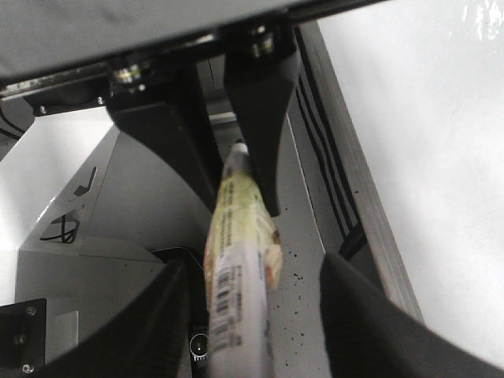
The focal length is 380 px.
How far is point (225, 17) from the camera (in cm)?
9.0
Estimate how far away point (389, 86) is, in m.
0.303
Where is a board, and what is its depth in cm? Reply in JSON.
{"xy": [424, 157], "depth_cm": 27.3}
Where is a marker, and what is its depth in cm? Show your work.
Location: (237, 228)
Edge pixels: (204, 260), (282, 260)
Apparent size = 282 − 204 = 78 px
Actual size ≈ 2.5 cm
Distance = focal length × actual size ÷ apparent size = 380 × 2.5 ÷ 78 = 12.2 cm
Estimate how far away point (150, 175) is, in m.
1.272
